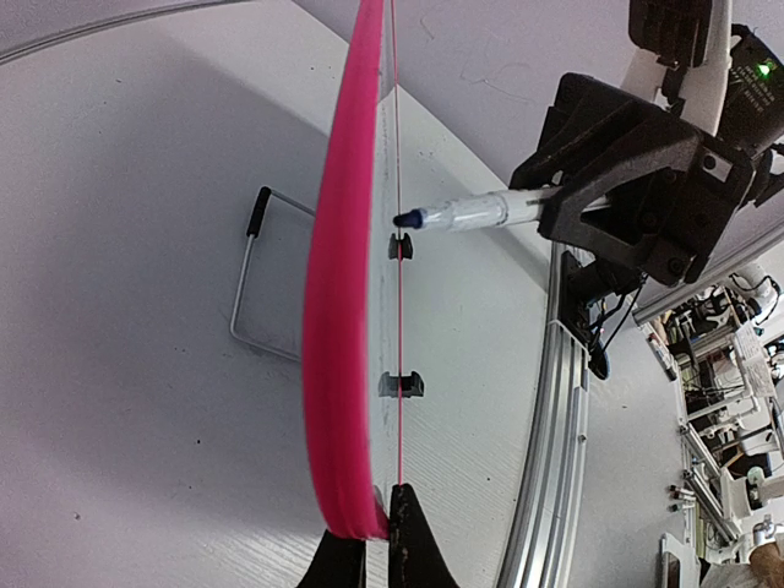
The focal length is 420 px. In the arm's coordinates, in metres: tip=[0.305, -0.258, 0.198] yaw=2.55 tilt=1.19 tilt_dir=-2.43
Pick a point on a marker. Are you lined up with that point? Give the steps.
Marker: pixel (505, 207)
Where the gripper would land if lowered vertically: (213, 525)
Offset right in the picture ≈ 0.008 m
Offset up in the picture ≈ 0.064 m
Picture right, in the arm's axes = (cos(yaw), sin(yaw)) = (cos(2.55), sin(2.55)) = (-0.830, 0.558)
Picture up, in the arm's axes = (-sin(yaw), cos(yaw)) = (-0.558, -0.830)
Move = offset right · picture right + offset up · picture up = 0.008 · (-0.830, 0.558) + 0.064 · (-0.558, -0.830) = (-0.042, -0.049) m
New position = tip + move = (0.305, -0.258) + (-0.042, -0.049) = (0.263, -0.307) m
Length of the move = √((-0.042)² + (-0.049)²) = 0.065 m
Lined up (within 0.02 m)? 0.065 ≥ 0.02, so no
